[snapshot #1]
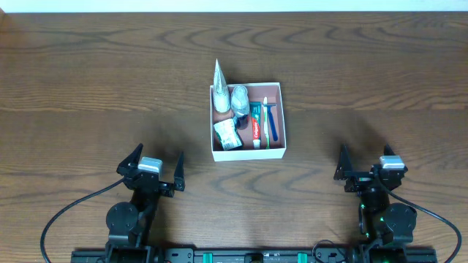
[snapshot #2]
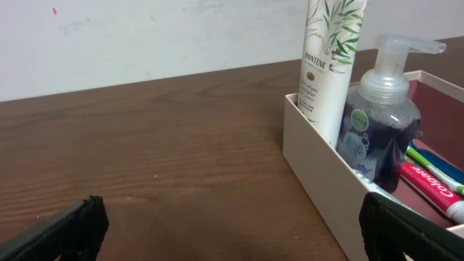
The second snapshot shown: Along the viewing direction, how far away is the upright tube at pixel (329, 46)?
~24.1 cm.
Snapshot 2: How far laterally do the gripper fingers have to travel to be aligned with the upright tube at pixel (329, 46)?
Right: 9.3 cm.
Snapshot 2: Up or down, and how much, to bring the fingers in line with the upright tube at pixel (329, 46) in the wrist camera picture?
Up: 2.0 cm.
